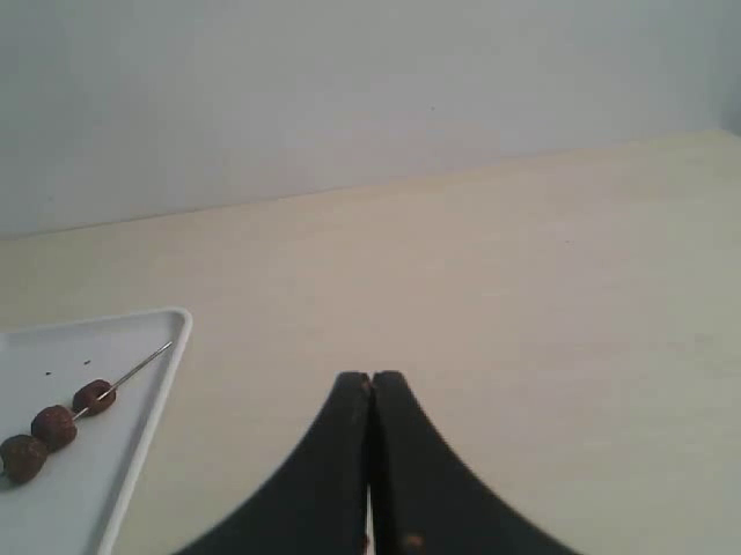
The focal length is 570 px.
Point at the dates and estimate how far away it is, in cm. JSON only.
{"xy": [54, 427], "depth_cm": 38.1}
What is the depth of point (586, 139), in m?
0.695
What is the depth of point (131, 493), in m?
0.345
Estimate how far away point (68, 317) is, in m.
0.521
